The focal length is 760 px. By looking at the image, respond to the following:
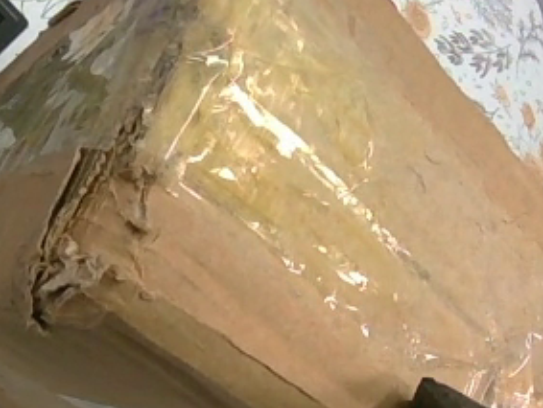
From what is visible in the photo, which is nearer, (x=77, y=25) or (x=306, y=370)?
(x=306, y=370)

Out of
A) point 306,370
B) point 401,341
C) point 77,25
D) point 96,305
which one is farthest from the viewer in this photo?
point 77,25

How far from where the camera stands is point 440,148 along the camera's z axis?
17.0cm

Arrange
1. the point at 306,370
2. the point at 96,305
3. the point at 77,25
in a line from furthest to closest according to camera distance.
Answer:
the point at 77,25, the point at 306,370, the point at 96,305

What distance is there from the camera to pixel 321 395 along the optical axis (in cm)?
12.8

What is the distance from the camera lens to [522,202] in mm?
192

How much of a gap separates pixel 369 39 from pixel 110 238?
7.8 cm

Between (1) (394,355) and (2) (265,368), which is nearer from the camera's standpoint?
(2) (265,368)

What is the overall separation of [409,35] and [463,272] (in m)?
0.05

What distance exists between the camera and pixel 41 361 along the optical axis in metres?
0.14

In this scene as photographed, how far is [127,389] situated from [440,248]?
7.1 cm

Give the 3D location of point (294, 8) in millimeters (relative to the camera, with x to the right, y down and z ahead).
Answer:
(4, -35, 144)

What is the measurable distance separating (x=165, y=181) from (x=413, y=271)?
62 millimetres

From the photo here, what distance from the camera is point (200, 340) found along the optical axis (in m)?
0.11

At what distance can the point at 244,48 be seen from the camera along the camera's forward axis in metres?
0.13

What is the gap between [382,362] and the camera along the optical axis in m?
0.14

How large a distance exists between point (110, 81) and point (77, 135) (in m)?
0.01

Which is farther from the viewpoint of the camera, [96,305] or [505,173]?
[505,173]

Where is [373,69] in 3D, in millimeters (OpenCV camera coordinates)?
(20, -26, 158)

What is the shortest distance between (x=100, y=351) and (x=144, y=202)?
0.094 feet

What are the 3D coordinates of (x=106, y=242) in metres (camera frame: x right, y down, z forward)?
(-0.023, 0.005, 0.105)

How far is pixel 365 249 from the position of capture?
143 mm

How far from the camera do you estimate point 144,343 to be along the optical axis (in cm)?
11.0
